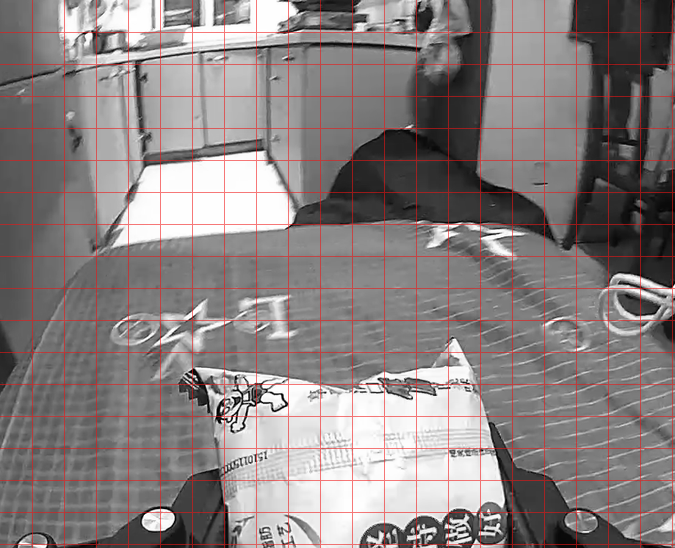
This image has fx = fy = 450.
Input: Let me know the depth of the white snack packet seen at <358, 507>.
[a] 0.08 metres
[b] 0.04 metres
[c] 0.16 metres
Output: a
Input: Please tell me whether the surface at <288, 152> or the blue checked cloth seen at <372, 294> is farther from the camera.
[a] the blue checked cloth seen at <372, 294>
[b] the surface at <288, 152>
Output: b
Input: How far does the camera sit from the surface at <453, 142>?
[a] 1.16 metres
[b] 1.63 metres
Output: b
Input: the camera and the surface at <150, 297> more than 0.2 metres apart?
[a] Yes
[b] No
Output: a
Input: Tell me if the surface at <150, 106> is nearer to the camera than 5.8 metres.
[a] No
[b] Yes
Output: b
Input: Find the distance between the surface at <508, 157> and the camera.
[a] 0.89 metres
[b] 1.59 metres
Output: b
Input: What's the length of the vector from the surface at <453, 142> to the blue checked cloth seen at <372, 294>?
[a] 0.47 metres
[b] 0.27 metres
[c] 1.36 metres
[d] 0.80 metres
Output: c
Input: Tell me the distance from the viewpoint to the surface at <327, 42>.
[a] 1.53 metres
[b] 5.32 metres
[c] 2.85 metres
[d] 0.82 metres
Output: a
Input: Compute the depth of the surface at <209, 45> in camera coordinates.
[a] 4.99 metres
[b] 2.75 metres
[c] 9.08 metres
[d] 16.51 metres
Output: b
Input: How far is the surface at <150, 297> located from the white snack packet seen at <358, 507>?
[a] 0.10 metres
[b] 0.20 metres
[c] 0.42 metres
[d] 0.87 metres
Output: c
